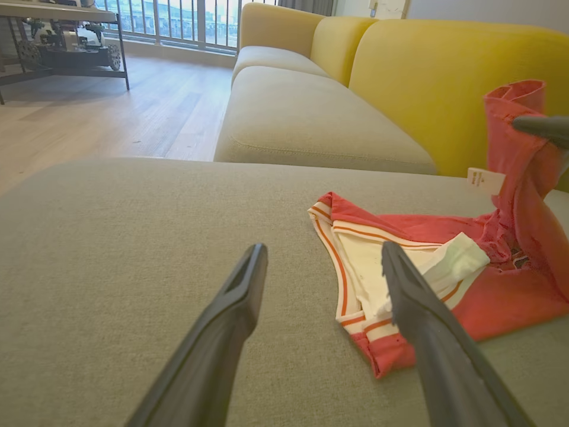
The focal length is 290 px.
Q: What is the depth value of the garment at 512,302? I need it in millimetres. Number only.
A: 240
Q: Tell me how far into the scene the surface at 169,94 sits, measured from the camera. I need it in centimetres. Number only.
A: 217.3
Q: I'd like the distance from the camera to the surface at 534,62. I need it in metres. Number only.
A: 0.558
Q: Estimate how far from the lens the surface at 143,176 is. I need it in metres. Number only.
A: 0.403
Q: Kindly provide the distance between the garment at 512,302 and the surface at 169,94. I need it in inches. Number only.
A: 93.2
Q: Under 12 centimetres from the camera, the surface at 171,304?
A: nope
